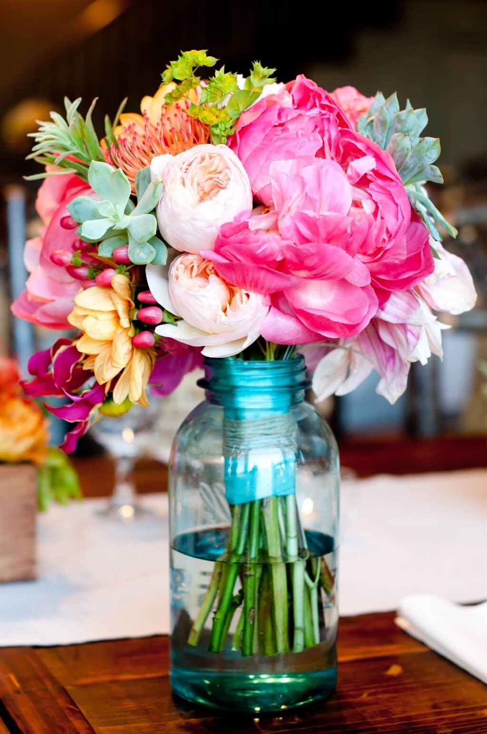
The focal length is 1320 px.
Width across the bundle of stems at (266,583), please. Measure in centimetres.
I'd estimate 8 cm.
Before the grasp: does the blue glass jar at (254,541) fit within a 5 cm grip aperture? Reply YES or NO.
NO
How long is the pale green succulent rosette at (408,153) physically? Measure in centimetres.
That's around 10 cm.
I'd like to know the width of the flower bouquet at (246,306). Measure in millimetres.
Probably around 279 mm.
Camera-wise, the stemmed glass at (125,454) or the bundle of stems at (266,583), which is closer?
Closer: the bundle of stems
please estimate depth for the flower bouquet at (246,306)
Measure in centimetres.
About 78 cm from the camera.
